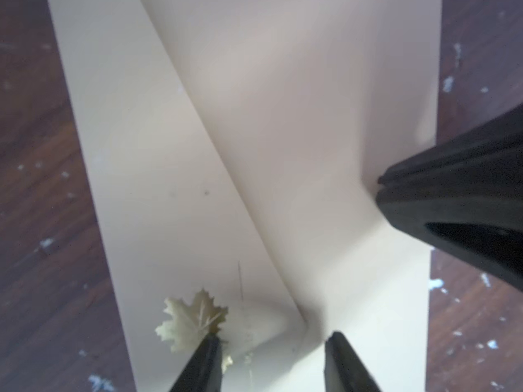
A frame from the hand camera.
Prompt: Compute the x-y correction (tool frame, no approach) needed to point the gripper at the letter paper at (272,382). Use meters. Round it.
Response: Right by 0.00m, then down by 0.02m.

Prompt: Relative to where the hand is now, is the maple-leaf sticker at (194,321) left or right?
Response: Left.

